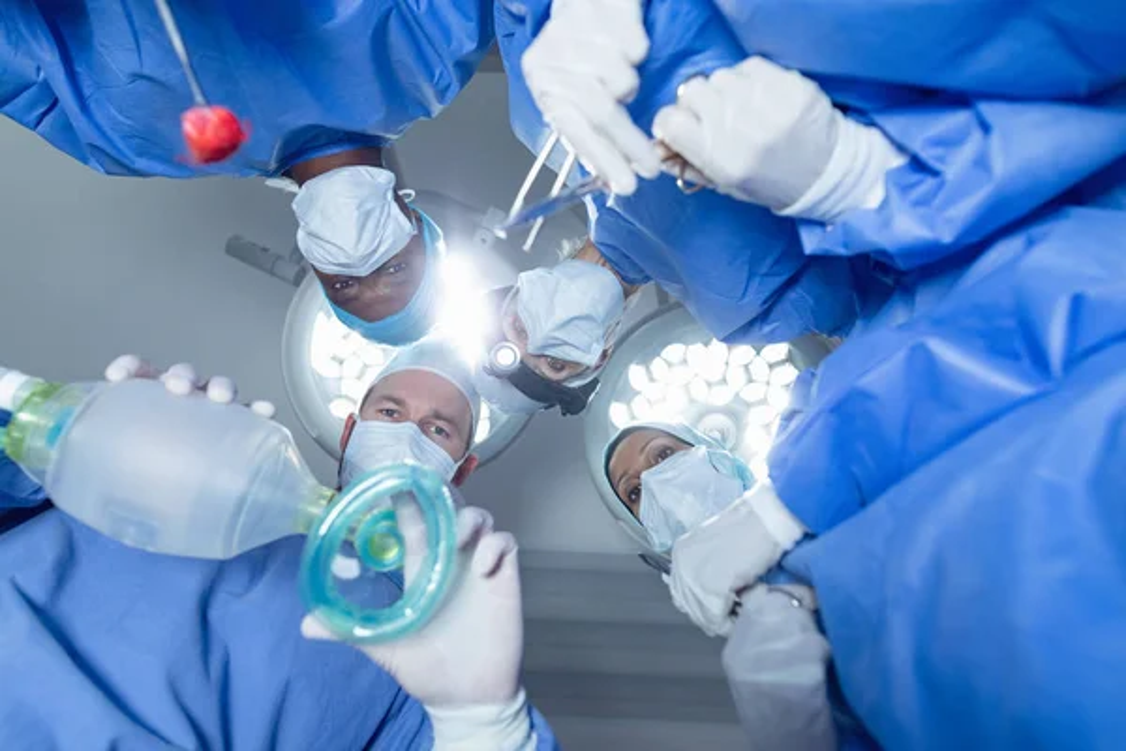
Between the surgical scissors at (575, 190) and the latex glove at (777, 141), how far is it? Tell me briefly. About 0.146m.
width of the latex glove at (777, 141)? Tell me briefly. About 0.095m across.
